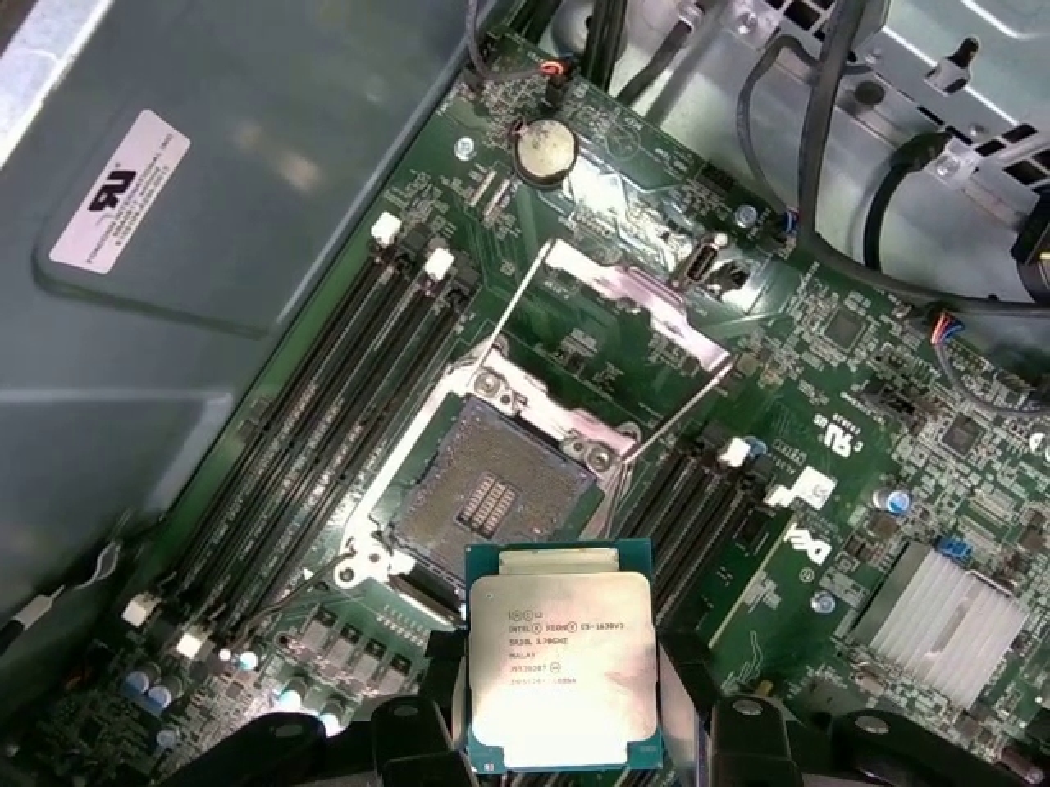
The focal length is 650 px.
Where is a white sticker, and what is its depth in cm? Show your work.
Location: (104, 225)
Opposite edges: (77, 266), (167, 125)
Apparent span = sqrt((167 - 77)**2 + (266 - 125)**2) = 167 px
True span ~ 3.0 cm
Depth = focal length * true span / apparent span = 650 * 3.0 / 167 = 11.7 cm
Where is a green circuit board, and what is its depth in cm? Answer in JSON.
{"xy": [829, 353], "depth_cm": 23.0}
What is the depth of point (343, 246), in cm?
22.3
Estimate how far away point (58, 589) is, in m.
0.192
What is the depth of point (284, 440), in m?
0.223
